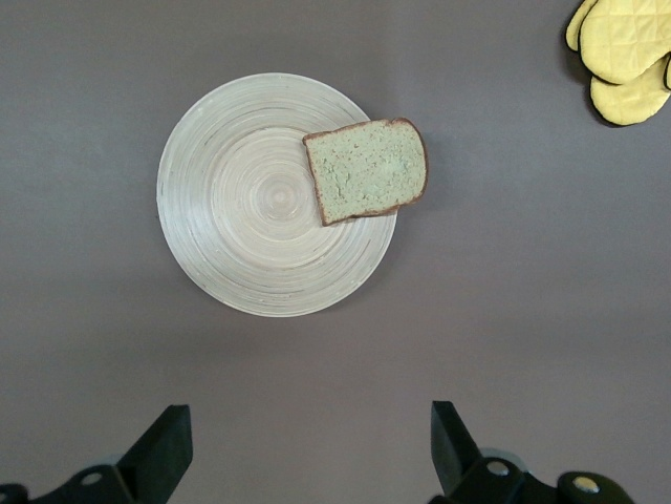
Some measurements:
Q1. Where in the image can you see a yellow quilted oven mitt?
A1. (623, 54)

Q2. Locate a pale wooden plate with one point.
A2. (240, 209)

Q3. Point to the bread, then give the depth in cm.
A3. (367, 169), 48.5 cm

